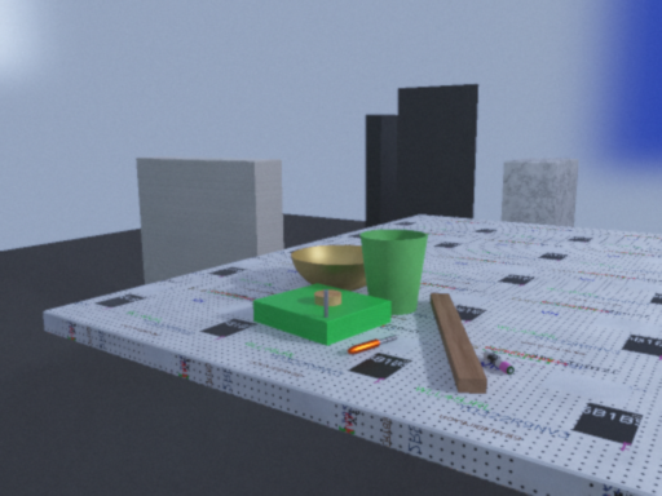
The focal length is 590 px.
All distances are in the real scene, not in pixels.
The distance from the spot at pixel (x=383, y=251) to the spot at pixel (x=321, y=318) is 5.2 inches.
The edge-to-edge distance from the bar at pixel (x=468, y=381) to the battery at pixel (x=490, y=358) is 0.4 inches.
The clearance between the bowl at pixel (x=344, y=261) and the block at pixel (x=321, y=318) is 1.0 inches.
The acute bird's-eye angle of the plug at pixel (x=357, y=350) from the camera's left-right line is 39 deg.
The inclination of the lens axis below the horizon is 11 deg.
